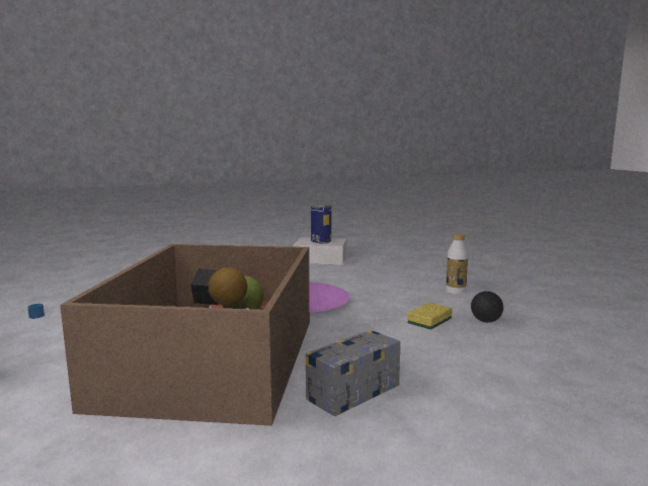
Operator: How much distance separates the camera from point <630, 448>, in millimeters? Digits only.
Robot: 683
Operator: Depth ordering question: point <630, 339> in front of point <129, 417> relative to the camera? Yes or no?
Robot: no
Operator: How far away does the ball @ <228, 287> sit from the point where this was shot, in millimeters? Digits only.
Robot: 866
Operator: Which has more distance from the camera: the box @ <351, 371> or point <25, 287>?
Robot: point <25, 287>
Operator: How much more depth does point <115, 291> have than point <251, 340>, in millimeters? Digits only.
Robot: 155
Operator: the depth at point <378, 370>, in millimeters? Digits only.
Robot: 807
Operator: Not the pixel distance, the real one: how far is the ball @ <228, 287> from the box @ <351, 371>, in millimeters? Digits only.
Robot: 253
